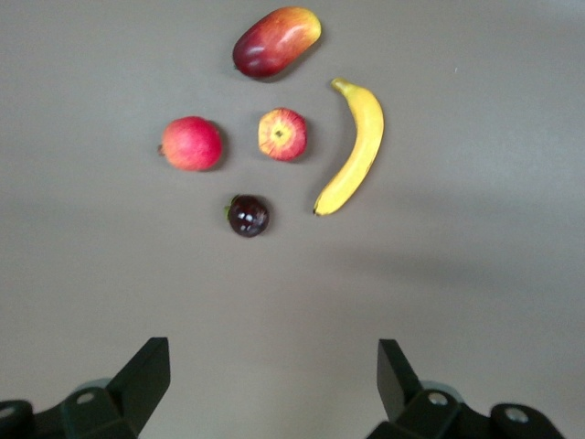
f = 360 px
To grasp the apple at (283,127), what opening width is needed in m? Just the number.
0.060
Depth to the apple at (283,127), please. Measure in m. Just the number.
0.453
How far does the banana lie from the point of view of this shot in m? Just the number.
0.468
